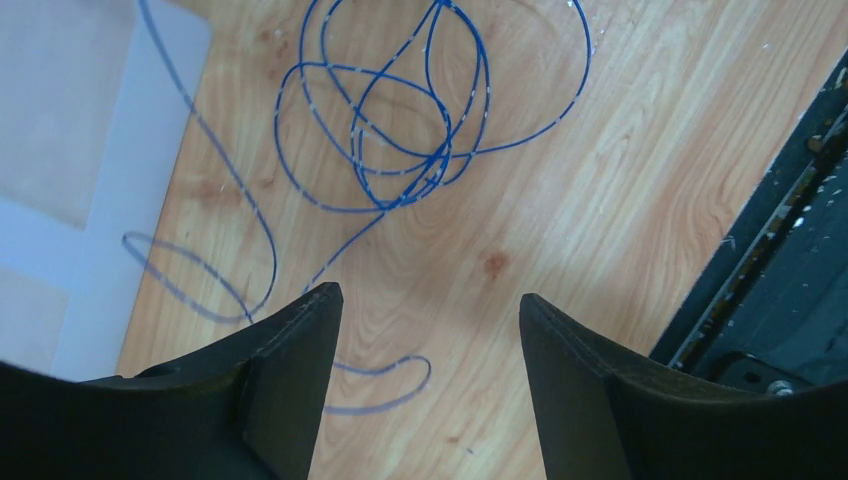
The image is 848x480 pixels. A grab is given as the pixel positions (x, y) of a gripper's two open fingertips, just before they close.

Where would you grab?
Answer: [[81, 225], [162, 266]]

